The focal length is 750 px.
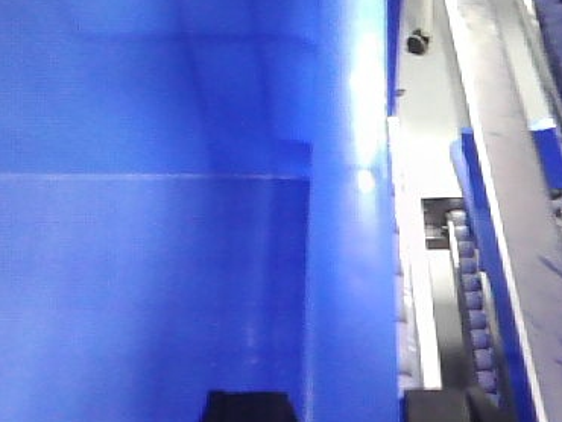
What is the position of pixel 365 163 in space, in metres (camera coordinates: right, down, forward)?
(0.018, -0.010, 0.160)

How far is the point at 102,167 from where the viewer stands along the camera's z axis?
35.3 cm

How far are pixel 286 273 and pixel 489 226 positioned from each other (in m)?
0.17

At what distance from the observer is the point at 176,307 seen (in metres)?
0.32

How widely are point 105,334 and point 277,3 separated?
0.15 meters

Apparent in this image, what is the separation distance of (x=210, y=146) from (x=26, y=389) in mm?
124

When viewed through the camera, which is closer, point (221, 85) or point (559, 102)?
point (221, 85)

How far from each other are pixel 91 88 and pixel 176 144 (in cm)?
4.5

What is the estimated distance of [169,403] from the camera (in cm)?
29.3

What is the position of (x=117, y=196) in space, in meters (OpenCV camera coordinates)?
(-0.074, -0.006, 0.350)

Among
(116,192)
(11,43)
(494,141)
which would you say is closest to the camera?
(11,43)

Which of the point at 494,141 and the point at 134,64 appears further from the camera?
the point at 494,141

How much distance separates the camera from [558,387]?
1.149 feet

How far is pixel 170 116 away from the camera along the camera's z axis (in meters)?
0.32

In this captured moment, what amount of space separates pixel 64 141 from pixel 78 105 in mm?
28

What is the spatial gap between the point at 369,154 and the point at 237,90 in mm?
148

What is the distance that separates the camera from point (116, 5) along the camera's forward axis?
0.890ft

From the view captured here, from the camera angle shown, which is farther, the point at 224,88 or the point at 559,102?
the point at 559,102

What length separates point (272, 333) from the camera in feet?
1.02

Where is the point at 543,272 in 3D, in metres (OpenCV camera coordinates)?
(0.144, 0.034, 0.401)

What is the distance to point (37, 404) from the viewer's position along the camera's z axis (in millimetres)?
294

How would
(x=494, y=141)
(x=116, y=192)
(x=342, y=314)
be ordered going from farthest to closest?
1. (x=494, y=141)
2. (x=116, y=192)
3. (x=342, y=314)

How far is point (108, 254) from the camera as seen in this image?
13.12 inches
